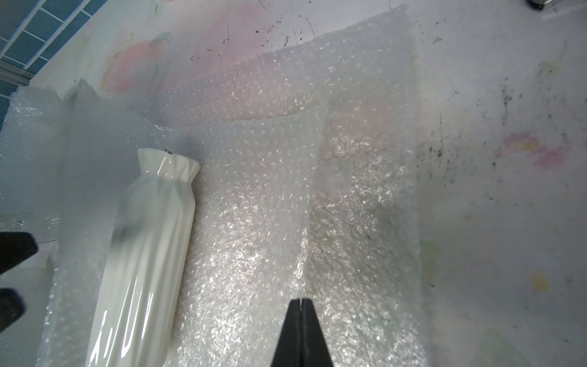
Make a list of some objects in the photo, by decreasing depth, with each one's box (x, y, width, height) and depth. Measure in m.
white ceramic vase: [85, 149, 115, 218], 0.171 m
clear bubble wrap: [37, 8, 391, 359], 0.171 m

